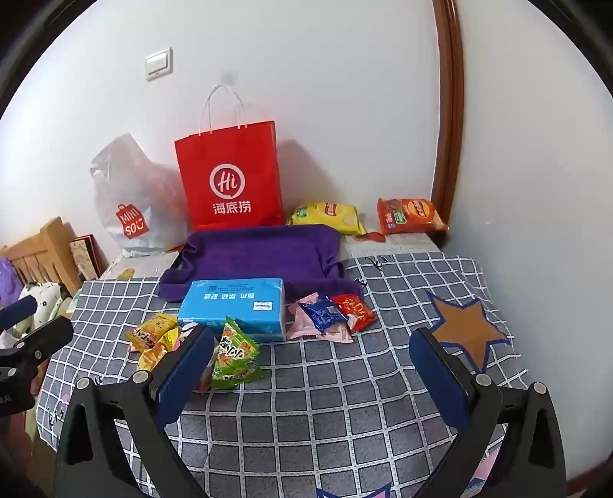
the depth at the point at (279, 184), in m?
I'd estimate 0.521 meters.

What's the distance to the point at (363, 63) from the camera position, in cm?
Around 43.3 centimeters.

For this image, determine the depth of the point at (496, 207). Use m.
0.416 meters or so.

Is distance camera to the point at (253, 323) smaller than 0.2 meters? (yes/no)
No.

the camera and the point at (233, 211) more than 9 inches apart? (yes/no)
Yes.

